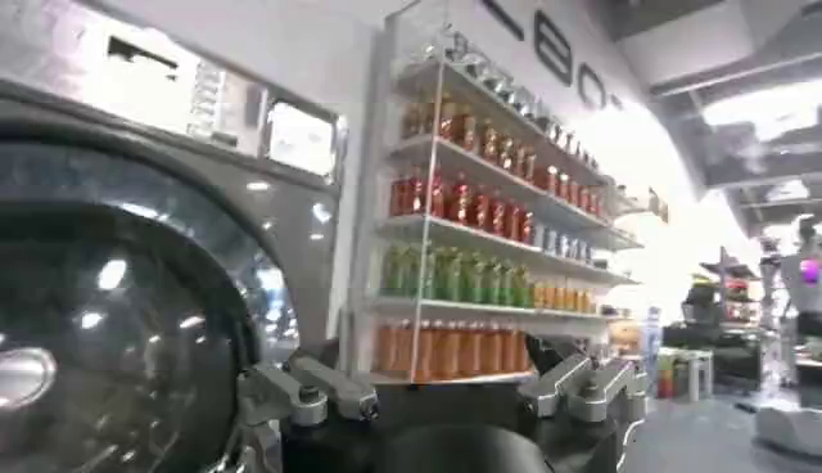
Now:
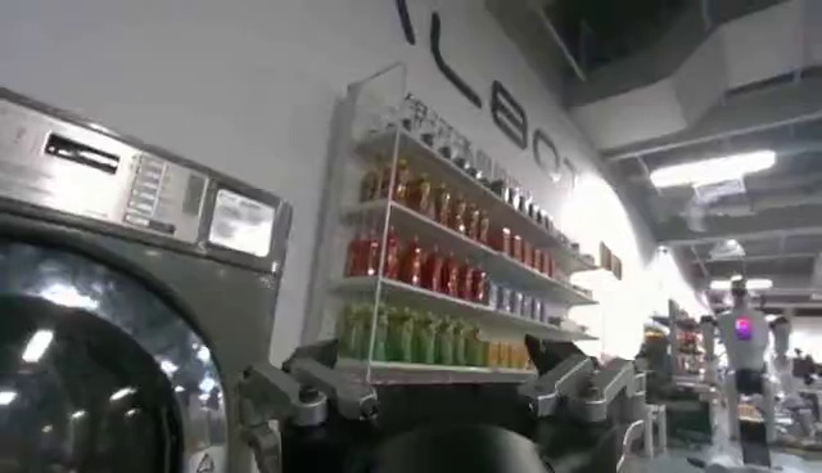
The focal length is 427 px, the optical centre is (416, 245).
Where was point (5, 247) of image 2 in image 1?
[77, 153]
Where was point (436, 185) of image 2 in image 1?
[480, 121]
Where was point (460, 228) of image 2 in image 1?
[506, 165]
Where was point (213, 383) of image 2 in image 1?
[284, 301]
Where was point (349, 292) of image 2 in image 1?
[395, 232]
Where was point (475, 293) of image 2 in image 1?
[521, 234]
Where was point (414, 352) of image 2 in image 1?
[461, 291]
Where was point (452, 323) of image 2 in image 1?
[499, 263]
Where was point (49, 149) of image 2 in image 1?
[111, 53]
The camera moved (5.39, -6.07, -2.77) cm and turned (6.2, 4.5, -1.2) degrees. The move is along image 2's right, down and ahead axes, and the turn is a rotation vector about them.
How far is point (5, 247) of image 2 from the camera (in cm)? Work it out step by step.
Match in image 1: (77, 153)
Lens distortion: small
Without the rotation = (77, 153) rotated by (-6.2, -4.5, 1.2) degrees = (28, 188)
Parallax in y = 188 − 247 = -59 px
Pixels from centre = 188 − 245 = -57 px
Depth = (focal length × move down − pixels from centre × move ahead) ÷ parallax = (427 × (-6.07) − (-57) × (-2.77)) ÷ (-59) = (-2591.89 − 157.89) ÷ (-59) = -2749.78 ÷ (-59) = 46.6 cm
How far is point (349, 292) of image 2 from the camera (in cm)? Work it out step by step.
Match in image 1: (395, 232)
Lens distortion: small
Without the rotation = (395, 232) rotated by (-6.2, -4.5, 1.2) degrees = (361, 278)
Parallax in y = 278 − 292 = -14 px
Pixels from centre = 278 − 245 = 33 px
Depth = (focal length × move down − pixels from centre × move ahead) ÷ parallax = (427 × (-6.07) − 33 × (-2.77)) ÷ (-14) = (-2591.89 − (-91.41)) ÷ (-14) = -2500.48 ÷ (-14) = 178.6 cm
